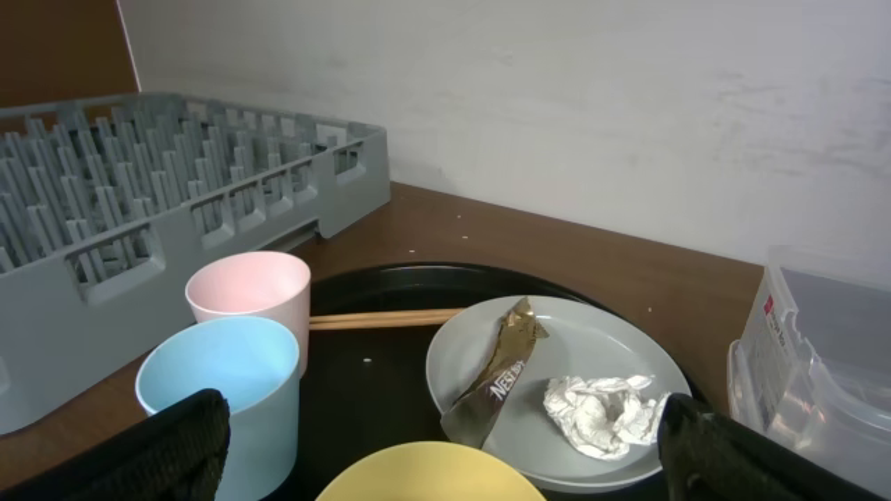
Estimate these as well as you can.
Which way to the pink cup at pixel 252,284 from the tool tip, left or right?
Left, as far as I can tell.
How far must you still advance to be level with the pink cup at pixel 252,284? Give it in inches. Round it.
About 9 inches, forward only.
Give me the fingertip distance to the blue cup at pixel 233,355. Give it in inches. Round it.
8 inches from the fingertips.
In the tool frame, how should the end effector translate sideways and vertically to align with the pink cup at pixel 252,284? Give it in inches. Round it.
It's 6 inches to the left and 4 inches down.
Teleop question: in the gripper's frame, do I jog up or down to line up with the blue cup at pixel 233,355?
In gripper coordinates, pointing straight at the blue cup at pixel 233,355 requires the gripper to move down.
